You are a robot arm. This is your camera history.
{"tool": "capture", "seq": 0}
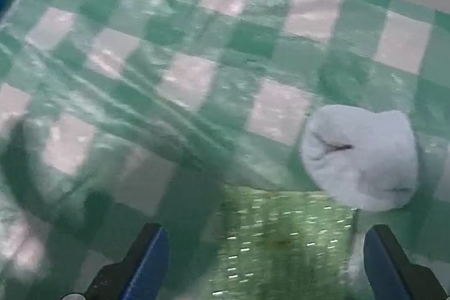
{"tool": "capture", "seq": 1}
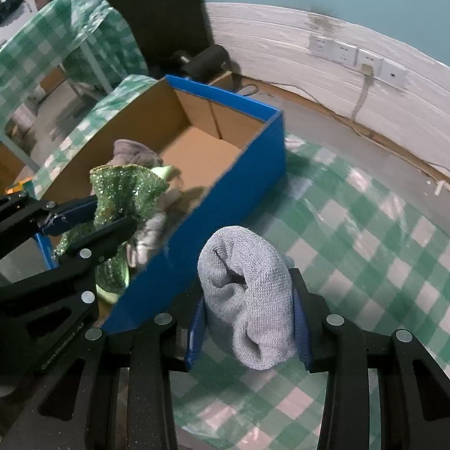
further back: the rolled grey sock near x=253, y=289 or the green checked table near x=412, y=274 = green checked table
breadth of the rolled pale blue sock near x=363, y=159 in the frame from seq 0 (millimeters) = 60
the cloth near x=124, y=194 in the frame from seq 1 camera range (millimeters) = 138
